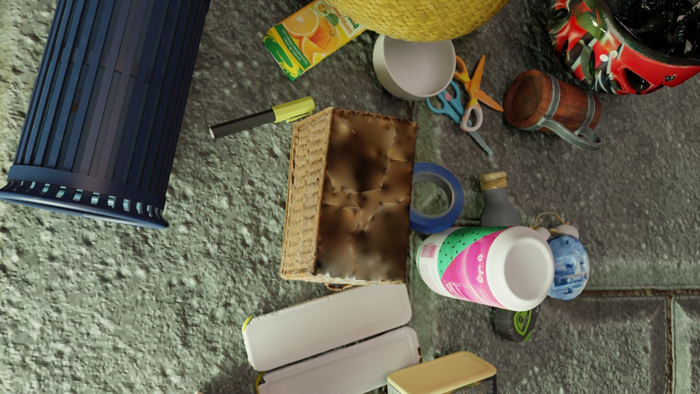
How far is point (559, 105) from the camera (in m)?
0.653
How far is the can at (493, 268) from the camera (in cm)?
58.7
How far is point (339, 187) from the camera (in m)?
0.503
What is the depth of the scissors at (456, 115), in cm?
68.4
